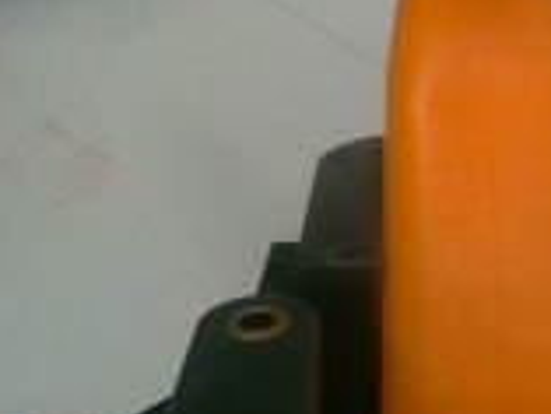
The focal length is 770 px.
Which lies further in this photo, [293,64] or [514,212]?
[293,64]

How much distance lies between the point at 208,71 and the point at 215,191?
0.056 meters

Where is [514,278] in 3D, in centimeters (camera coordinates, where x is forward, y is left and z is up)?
(7.4, -2.4, -0.7)

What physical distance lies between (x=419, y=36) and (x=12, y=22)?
29.8cm

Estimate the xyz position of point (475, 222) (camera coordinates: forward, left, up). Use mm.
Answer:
(77, -21, -2)

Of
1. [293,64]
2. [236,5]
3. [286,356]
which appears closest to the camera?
[286,356]

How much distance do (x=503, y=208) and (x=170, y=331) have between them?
161mm

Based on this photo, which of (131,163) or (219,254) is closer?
(219,254)

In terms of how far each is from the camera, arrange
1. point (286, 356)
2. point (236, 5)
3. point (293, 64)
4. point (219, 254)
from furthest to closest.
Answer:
point (236, 5) → point (293, 64) → point (219, 254) → point (286, 356)

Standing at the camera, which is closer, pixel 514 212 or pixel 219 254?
pixel 514 212

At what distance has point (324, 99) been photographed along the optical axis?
0.255 metres

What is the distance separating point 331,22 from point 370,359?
21.5cm

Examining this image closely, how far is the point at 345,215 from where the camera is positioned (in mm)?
87

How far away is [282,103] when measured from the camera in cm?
26.2

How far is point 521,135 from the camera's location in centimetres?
8.1

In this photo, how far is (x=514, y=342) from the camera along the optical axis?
0.235 feet

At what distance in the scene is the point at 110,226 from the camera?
0.257 meters

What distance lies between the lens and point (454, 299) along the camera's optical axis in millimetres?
74

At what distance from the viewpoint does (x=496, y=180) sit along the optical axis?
0.079 m

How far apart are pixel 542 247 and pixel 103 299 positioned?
185 millimetres

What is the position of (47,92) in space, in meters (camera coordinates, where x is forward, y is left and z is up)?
(0.311, 0.087, 0.045)

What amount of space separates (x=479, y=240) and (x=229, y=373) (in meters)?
0.028

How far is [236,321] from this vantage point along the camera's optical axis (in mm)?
74
